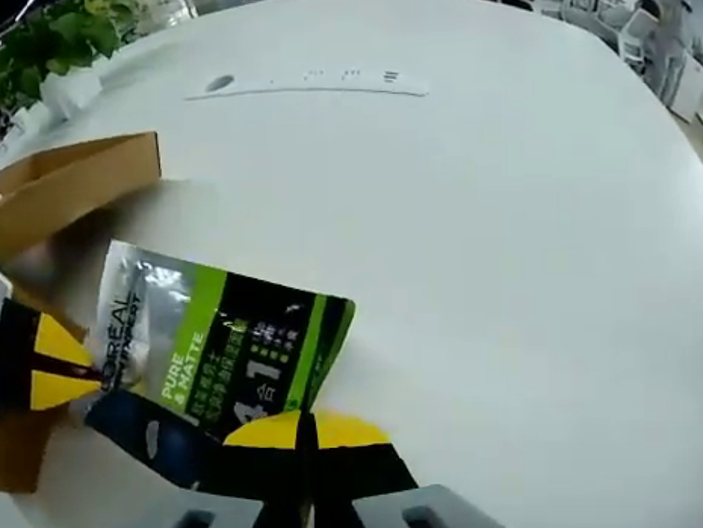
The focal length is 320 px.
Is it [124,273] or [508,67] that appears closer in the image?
[124,273]

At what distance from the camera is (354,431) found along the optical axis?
9.2 centimetres

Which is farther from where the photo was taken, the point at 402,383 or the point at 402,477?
the point at 402,383

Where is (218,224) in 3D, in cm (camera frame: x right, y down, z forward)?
(-9.0, -2.8, 20.3)

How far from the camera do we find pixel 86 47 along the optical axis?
13.58 inches

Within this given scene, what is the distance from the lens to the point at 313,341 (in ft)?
0.43

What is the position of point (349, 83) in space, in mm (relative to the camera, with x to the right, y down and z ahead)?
(4, -183, 288)

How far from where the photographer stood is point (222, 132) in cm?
26.6

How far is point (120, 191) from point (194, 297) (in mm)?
116

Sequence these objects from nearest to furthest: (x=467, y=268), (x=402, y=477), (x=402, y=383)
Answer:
1. (x=402, y=477)
2. (x=402, y=383)
3. (x=467, y=268)

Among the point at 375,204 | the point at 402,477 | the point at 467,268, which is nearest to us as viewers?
the point at 402,477

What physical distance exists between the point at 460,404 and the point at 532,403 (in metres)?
0.04

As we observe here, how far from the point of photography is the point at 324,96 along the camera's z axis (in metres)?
0.28

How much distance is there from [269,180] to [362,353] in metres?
0.14

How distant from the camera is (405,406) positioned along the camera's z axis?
0.14 m

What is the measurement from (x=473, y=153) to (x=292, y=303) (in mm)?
176

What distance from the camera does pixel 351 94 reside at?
276 millimetres

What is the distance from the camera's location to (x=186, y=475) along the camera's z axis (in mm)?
115

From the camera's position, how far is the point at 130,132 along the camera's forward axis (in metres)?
0.31

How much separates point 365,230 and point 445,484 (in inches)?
5.66

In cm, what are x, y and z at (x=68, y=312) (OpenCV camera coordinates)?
(-22.1, 3.8, 17.6)

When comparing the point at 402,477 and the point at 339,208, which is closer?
the point at 402,477

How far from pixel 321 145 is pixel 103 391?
228 mm
